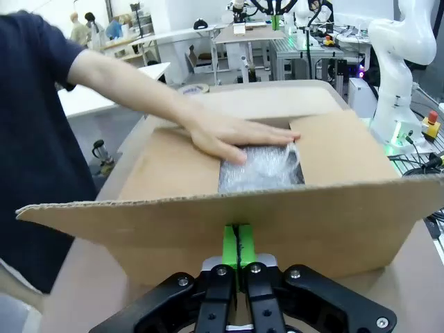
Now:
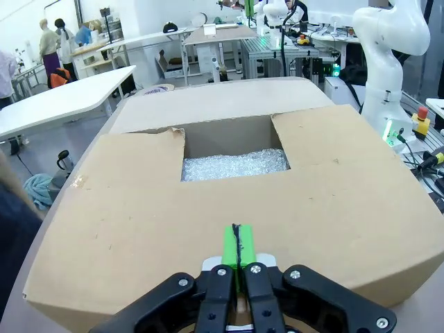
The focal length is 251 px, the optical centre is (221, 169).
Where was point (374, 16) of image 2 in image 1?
[387, 27]
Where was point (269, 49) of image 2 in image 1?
[296, 49]
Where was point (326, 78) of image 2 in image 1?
[350, 79]
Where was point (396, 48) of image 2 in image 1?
[406, 58]
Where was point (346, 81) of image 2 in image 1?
[369, 82]
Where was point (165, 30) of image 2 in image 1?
[195, 27]
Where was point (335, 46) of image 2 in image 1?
[359, 48]
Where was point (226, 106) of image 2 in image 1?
[254, 108]
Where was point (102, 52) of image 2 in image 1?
[133, 46]
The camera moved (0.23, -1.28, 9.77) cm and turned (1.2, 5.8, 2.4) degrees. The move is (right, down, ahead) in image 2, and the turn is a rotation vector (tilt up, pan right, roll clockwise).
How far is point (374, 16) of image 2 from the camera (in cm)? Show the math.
In image 1: (387, 27)
Lens distortion: too large to triangulate
Depth by eye ~ 48.0 cm
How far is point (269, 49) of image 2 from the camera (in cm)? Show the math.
In image 1: (296, 49)
Lens distortion: too large to triangulate
Depth by eye ~ 191.6 cm
